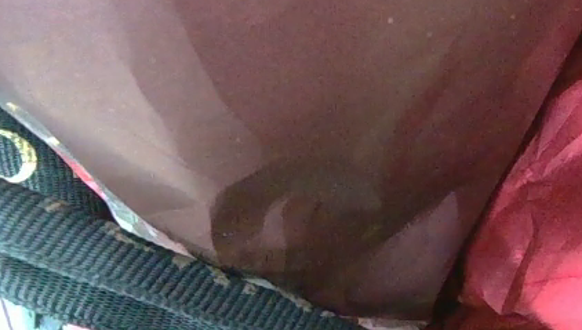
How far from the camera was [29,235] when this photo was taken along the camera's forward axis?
0.083 metres

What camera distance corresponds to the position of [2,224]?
0.273 ft

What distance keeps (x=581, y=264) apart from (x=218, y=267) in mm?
49

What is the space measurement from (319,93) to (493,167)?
0.029 metres

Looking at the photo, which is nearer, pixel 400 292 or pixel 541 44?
pixel 541 44

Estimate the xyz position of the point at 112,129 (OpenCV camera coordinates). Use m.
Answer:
(-0.018, -0.004, 0.067)

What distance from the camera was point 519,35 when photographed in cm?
6.5

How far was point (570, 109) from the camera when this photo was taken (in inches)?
3.05

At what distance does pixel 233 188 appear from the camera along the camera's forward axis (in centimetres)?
7.0

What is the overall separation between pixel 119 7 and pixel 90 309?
0.148 feet

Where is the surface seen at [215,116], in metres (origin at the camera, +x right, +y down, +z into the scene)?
(-0.007, -0.005, 0.063)

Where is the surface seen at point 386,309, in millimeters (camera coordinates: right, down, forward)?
(15, 22, 89)

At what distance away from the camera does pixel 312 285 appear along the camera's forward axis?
3.24 inches

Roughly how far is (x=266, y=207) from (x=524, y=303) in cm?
4.0

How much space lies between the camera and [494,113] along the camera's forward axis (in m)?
0.071

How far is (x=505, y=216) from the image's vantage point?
3.26 inches

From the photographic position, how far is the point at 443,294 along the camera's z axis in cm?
9.2

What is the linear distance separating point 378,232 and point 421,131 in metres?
0.016
